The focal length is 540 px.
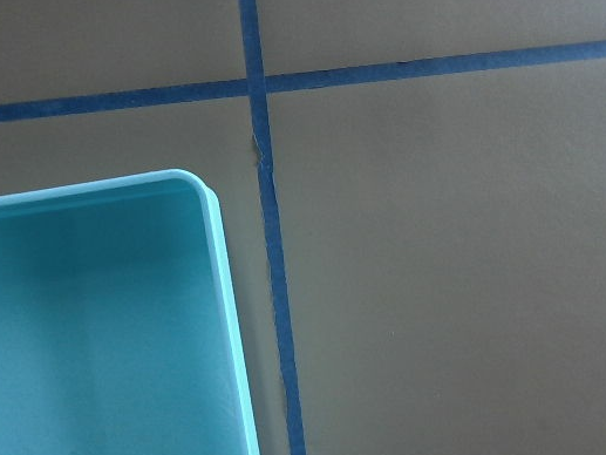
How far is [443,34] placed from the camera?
328 mm

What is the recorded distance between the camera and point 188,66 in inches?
12.74

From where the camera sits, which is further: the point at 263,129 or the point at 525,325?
the point at 525,325

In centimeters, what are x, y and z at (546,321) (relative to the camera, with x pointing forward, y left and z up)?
(35.1, -15.8, -6.1)

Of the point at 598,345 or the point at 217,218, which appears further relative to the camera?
the point at 598,345

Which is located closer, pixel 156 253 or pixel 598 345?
pixel 156 253

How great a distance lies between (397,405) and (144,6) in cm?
29.3

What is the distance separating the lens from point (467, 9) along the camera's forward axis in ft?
1.072

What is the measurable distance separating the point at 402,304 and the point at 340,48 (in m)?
0.164

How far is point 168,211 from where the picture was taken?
12.95 inches

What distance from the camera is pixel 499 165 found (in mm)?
338

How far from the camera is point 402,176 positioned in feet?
1.104

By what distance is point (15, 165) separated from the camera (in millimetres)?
325

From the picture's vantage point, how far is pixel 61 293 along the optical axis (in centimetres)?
33.2

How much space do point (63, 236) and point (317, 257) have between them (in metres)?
0.154

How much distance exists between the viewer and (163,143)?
328 mm

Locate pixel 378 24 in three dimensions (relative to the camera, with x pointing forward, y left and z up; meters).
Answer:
(0.325, -0.045, 0.123)

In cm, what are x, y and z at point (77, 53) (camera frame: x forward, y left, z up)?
(32.0, 13.4, 10.3)

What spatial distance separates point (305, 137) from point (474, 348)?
17.3 cm

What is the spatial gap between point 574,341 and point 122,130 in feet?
1.038

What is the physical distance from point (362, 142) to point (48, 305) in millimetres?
217
